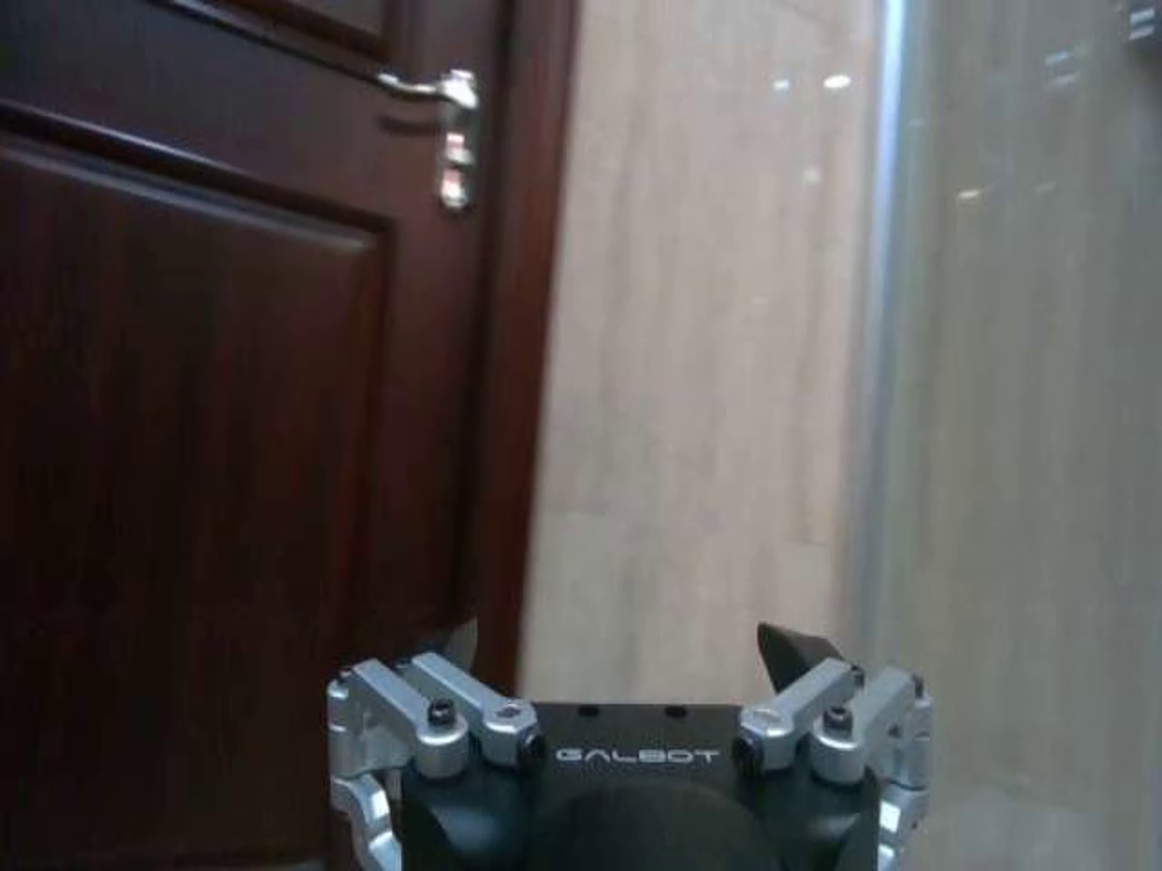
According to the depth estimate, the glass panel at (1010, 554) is 101.7 cm from the camera.
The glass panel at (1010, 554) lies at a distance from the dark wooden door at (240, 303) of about 122.5 cm.
